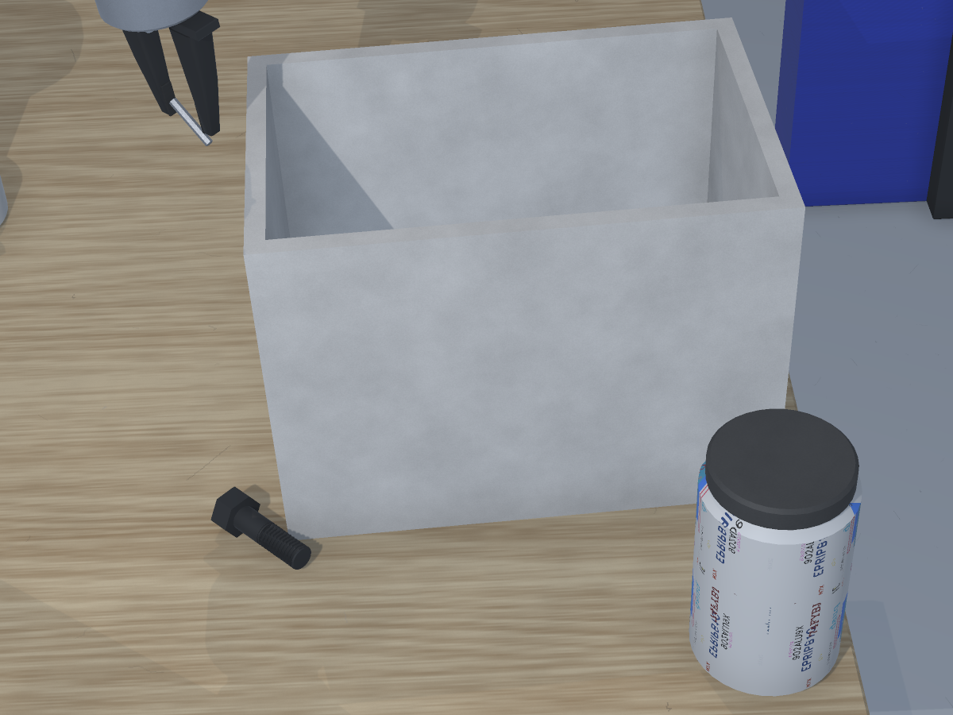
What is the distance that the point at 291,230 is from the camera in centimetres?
115.4

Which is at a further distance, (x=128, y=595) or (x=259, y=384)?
(x=259, y=384)

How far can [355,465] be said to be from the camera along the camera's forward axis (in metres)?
1.037

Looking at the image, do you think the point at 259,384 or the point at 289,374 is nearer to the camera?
the point at 289,374

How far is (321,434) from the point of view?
3.340 ft

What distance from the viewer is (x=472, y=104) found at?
3.618 feet

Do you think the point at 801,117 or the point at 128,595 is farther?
the point at 801,117

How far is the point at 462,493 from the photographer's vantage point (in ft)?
3.478

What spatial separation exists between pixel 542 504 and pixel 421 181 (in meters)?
0.227

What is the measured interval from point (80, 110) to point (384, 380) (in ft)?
1.871

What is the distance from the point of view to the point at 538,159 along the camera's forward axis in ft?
3.722

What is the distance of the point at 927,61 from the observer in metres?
2.504

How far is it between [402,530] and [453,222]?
0.214 m

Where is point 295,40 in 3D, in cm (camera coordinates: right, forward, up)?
(-15.6, 151.7, 27.3)

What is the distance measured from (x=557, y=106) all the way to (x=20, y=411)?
40.9cm

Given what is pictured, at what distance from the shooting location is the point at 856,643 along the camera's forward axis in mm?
2035

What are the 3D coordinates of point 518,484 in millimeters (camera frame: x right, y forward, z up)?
(25, 1059, -76)
